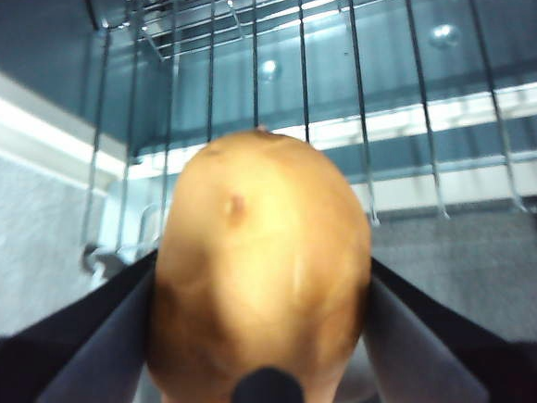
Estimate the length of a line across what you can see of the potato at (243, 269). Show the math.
Physical size ≈ 5.3 cm
Edge pixels: (159, 258), (367, 285)
Apparent size = √((367 - 159)² + (285 - 258)²) = 210 px
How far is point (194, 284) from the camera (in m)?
0.094
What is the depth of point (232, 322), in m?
0.088
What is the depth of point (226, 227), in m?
0.094
